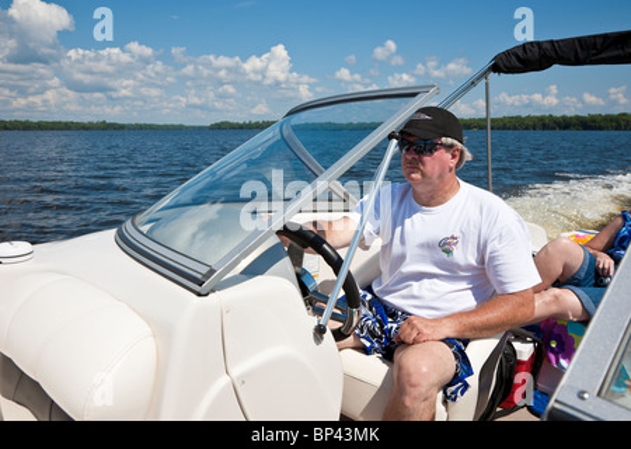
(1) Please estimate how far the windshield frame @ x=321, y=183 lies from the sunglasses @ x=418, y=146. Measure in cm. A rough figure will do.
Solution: They're about 50 cm apart.
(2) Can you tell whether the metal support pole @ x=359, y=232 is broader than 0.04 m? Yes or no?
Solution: no
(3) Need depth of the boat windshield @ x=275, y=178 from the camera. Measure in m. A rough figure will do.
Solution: It's roughly 2.60 m from the lens.
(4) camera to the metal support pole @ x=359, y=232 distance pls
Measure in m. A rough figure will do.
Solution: Depth: 2.31 m.
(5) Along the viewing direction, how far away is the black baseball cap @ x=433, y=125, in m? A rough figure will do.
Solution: 2.49 m.
